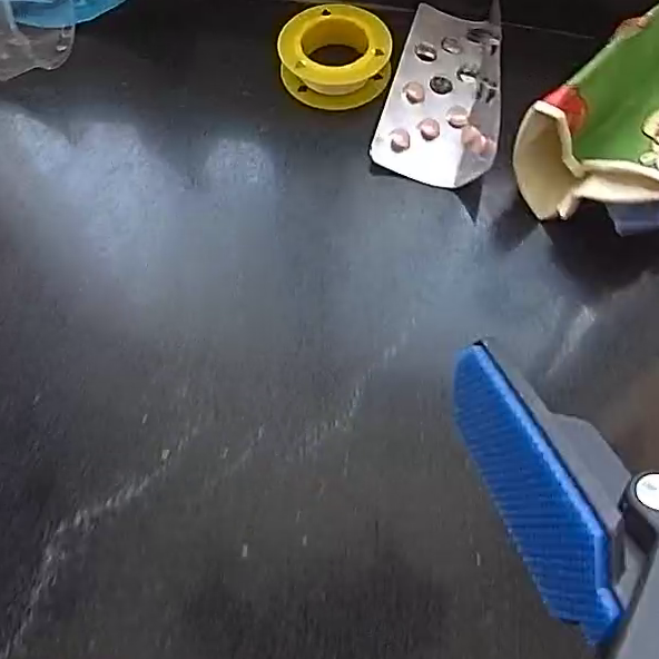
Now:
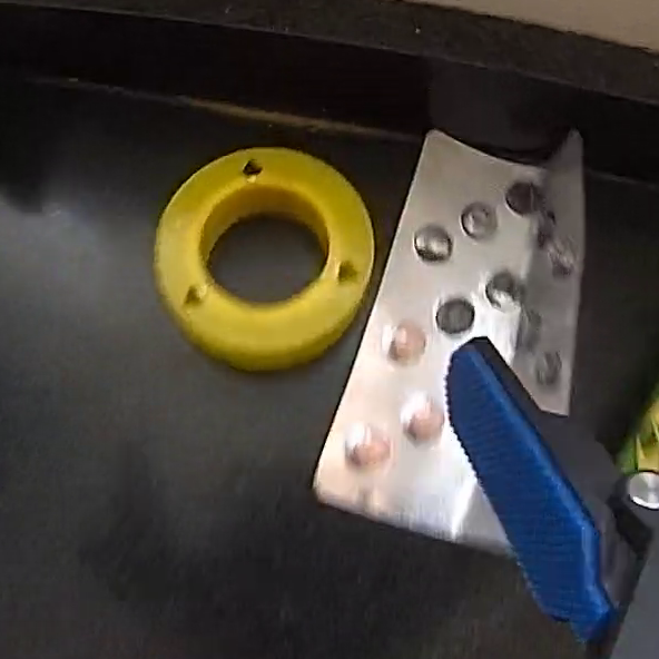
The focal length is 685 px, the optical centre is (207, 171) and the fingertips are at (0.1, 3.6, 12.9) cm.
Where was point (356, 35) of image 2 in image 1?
out of view
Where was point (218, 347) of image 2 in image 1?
[313, 89]
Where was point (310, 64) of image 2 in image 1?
out of view
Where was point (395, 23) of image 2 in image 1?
out of view
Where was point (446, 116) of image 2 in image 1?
out of view
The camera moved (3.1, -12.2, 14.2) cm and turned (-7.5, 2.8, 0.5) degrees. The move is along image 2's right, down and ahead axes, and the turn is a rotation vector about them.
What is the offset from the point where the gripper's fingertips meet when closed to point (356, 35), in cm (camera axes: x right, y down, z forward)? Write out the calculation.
Same point in image 1: out of view, so can't triangulate
Depth ≈ 17.3 cm
Right of the camera ≈ 3.9 cm
Down from the camera ≈ -3.6 cm
From the fingertips = (right, down, depth) - fingertips = (3.9, -3.6, 17.3) - (0.1, 3.6, 12.9) = (3.8, -7.2, 4.4) cm
Would closing now pinch that exact spot? no
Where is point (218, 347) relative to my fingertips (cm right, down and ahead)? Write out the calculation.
Same point in image 1: (313, 89)
Lens distortion: small
Without the rotation = (313, 89) rotated by (7.5, -2.8, -0.5) degrees = (280, -4)
Parallax in y = -4 - 347 = -351 px
Pixels from centre = -4 - 171 = -175 px
Depth = (focal length × move down - pixels from centre × move ahead) / parallax = (685 × (-12.2) - (-175) × 14.2) / (-351) = (-8357 - (-2485)) / (-351) = -5872 / (-351) = 16.7 cm
Right of the camera = (x - centre x) × depth / focal length = (218 - 207) × 16.7 / 685 = 0.3 cm
Down from the camera = (y - centre y) × depth / focal length = (347 - 171) × 16.7 / 685 = 4.3 cm
From the fingertips = (right, down, depth) - fingertips = (0.3, 4.3, 16.7) - (0.1, 3.6, 12.9) = (0.2, 0.7, 3.8) cm
Would closing now pinch that exact spot? no
